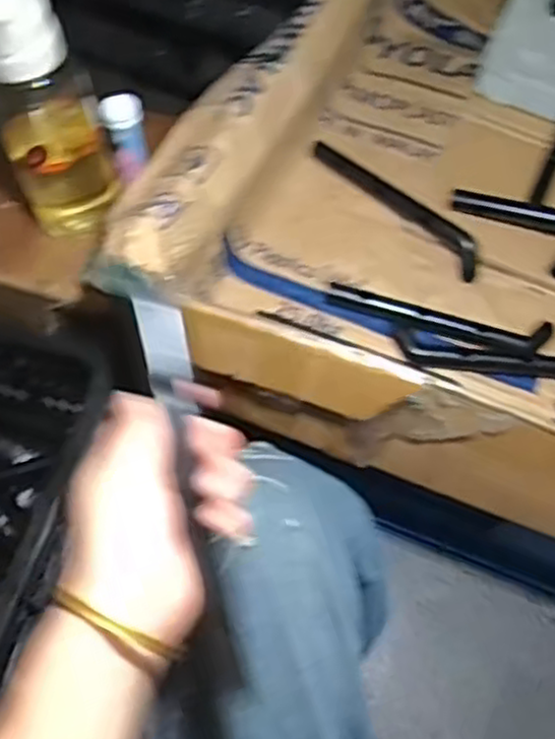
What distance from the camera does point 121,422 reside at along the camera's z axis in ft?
1.362

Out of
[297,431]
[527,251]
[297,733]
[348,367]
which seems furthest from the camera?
[527,251]

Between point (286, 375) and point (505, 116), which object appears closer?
point (286, 375)

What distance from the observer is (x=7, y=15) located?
0.614 metres

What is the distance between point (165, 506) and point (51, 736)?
11.9cm

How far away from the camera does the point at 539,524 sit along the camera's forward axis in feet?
2.282

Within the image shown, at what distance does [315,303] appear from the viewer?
80.6 centimetres

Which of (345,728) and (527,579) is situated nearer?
(345,728)

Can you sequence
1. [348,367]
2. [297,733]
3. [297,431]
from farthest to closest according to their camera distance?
[297,431] → [348,367] → [297,733]

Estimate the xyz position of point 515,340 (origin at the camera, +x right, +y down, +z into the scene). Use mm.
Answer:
(245, -28, 767)

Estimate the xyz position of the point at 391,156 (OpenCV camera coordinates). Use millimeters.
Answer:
(135, -246, 897)

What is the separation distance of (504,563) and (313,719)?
464 mm

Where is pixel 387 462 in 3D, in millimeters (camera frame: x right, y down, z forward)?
(104, 88, 704)

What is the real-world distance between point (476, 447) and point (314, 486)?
20.9cm

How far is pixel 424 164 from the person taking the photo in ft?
2.922

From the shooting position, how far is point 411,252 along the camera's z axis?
32.32 inches

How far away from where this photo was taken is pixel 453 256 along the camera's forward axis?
818mm

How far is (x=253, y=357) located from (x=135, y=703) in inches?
13.61

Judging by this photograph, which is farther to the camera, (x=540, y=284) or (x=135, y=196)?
(x=540, y=284)

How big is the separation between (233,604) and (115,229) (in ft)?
1.267

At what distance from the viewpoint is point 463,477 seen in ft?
2.219

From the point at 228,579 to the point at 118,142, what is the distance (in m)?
0.517

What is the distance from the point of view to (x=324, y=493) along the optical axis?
504 millimetres
